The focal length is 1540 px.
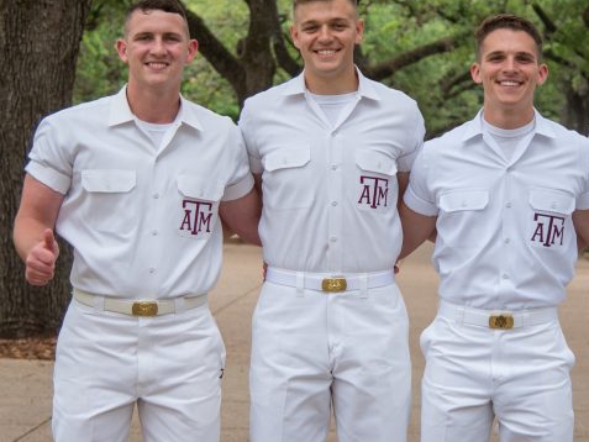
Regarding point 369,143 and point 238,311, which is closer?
point 369,143

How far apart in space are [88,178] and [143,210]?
205 millimetres

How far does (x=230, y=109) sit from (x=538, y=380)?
37728 millimetres

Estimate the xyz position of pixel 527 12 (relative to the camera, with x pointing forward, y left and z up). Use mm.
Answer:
(29085, -4449, 3976)

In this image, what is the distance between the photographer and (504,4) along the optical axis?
29.2m

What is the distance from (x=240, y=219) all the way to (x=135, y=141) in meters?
0.48

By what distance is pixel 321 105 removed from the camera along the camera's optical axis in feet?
17.0

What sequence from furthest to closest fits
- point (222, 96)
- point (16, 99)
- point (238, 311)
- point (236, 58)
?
point (222, 96)
point (236, 58)
point (238, 311)
point (16, 99)

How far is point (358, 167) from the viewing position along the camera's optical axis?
5071mm

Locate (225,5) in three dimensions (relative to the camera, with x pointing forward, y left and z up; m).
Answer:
(45.14, 2.01, 6.29)

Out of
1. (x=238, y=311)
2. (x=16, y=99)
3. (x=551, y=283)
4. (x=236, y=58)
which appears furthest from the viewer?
(x=236, y=58)

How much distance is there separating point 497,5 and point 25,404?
20.7m

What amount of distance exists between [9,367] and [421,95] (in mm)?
26493

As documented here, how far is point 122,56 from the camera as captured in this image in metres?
5.28

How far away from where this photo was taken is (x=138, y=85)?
5.07 meters

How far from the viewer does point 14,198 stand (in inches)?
501

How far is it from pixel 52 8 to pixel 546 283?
27.2 ft

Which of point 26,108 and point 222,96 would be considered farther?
point 222,96

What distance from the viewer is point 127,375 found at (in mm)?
4913

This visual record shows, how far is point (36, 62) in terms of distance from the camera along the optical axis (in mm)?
12637

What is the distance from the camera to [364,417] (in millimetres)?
4977

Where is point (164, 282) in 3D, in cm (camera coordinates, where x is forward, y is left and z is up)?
(492, 40, -19)

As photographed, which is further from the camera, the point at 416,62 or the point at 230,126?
the point at 416,62
